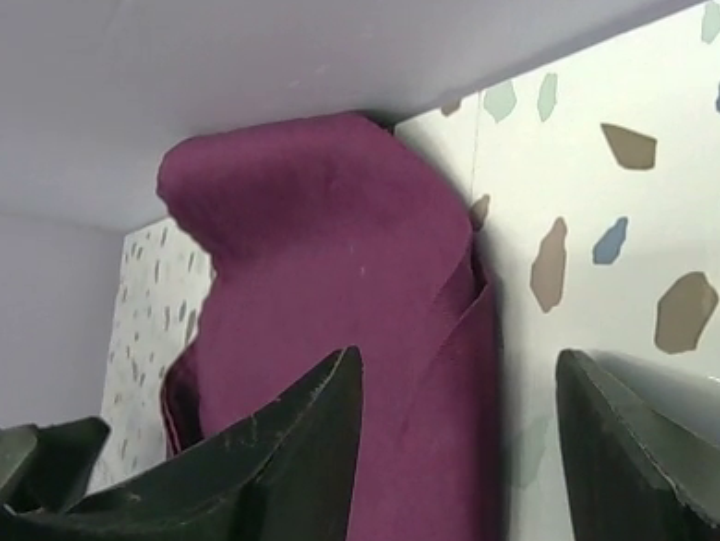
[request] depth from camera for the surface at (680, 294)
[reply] 12.8 centimetres
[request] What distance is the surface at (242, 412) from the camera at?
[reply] 32.1 centimetres
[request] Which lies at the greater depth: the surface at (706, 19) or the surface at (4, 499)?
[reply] the surface at (4, 499)
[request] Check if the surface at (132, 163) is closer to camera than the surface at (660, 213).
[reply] no
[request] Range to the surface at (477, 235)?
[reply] 19.0 centimetres
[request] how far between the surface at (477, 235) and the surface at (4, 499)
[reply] 29.6 centimetres
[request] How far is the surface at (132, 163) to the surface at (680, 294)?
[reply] 32.1 centimetres
